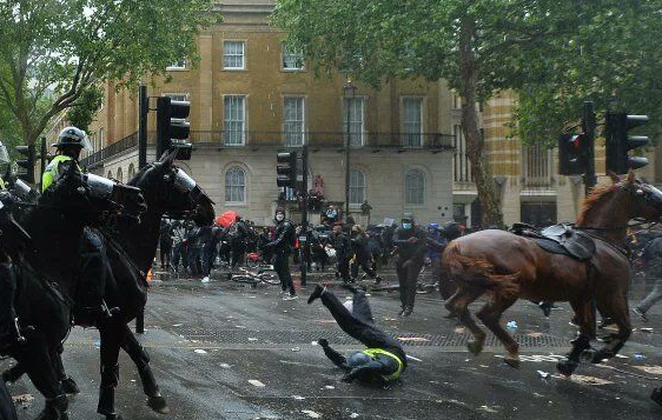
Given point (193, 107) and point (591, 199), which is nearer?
point (591, 199)

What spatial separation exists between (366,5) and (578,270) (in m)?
25.4

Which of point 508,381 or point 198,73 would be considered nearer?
point 508,381

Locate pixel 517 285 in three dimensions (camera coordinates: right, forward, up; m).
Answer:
(2.02, 9.78, -0.82)

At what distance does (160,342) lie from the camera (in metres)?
11.9

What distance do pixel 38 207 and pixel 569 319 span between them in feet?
39.0

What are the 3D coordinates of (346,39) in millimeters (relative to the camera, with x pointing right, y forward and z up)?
(668, 37914, 7170)

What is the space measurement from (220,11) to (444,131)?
1456cm

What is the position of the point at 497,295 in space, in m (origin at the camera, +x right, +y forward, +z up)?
(1.80, 9.75, -0.93)

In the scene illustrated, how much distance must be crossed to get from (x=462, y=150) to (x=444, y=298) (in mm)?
48271

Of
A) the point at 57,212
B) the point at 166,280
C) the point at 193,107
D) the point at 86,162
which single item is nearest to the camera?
the point at 57,212

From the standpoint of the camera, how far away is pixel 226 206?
49.4 meters

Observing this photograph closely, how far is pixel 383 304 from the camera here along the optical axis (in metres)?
19.1

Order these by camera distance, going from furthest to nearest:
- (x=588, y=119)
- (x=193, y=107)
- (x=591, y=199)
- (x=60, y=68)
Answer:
(x=193, y=107) → (x=60, y=68) → (x=588, y=119) → (x=591, y=199)

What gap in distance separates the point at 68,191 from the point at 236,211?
43416mm

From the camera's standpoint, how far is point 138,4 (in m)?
29.8

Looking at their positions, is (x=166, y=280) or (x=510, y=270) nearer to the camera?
(x=510, y=270)

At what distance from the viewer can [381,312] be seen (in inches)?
675

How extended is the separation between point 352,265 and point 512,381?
17475 mm

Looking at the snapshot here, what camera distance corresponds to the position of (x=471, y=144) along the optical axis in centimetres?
3027

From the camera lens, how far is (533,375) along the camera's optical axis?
9920 millimetres

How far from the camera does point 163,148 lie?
11638 mm

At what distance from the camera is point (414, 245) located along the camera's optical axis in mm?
17612
